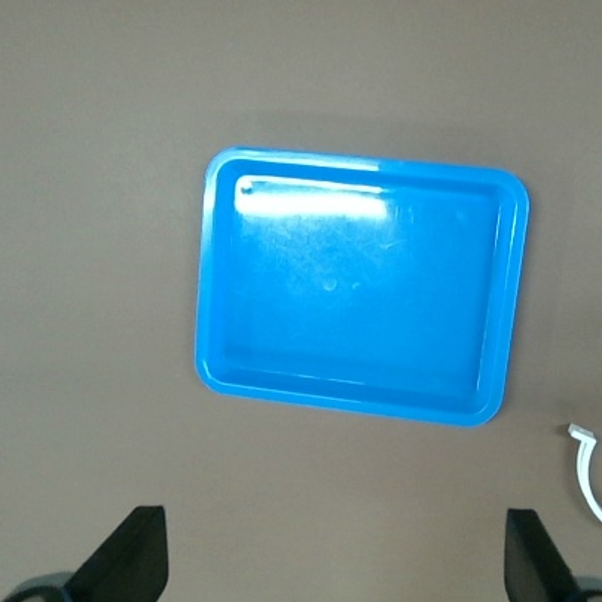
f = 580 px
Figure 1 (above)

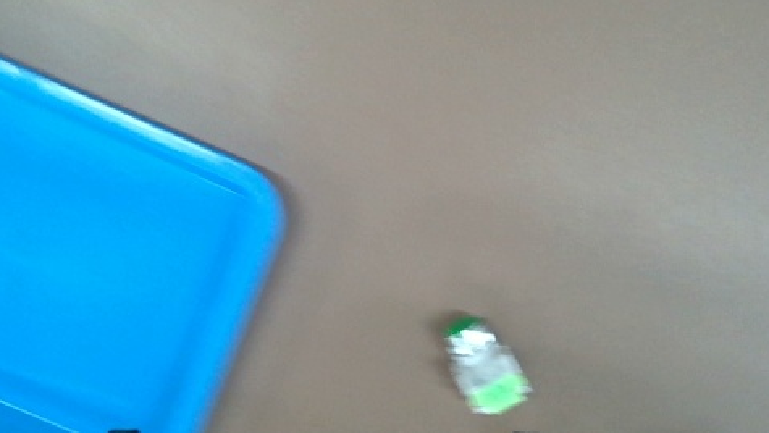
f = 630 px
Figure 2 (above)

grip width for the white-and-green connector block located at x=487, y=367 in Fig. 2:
4cm
